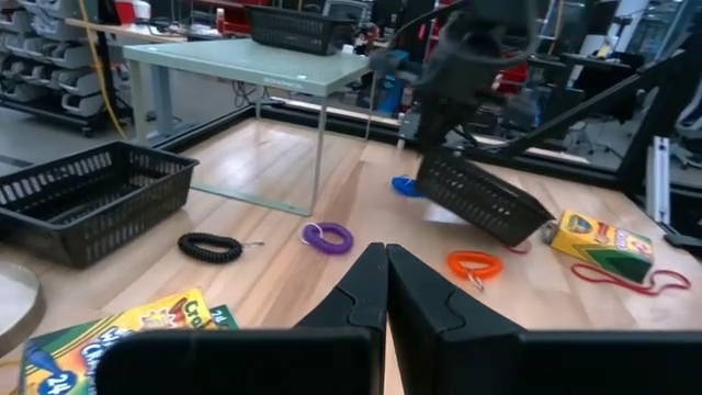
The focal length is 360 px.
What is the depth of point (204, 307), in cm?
24.4
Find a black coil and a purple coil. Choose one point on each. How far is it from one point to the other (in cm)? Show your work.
Black coil: at (191, 239), depth: about 34.0 cm
Purple coil: at (313, 236), depth: about 37.8 cm
Gap in the image plane: about 11.3 cm
Depth gap = 37.8 - 34.0 = 3.8 cm
Total distance = sqrt(gap in the image plane^2 + depth gap^2) = sqrt(11.3^2 + 3.8^2) = 11.9 cm
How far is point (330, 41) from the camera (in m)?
0.549
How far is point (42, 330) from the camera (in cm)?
24.0
